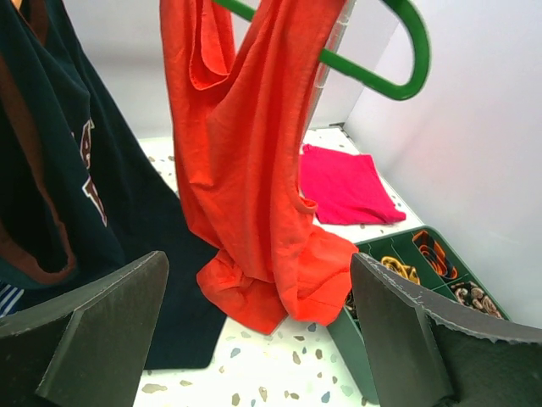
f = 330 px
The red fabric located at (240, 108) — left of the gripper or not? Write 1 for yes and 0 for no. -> 1
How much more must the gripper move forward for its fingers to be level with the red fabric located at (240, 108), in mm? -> 219 millimeters ahead.
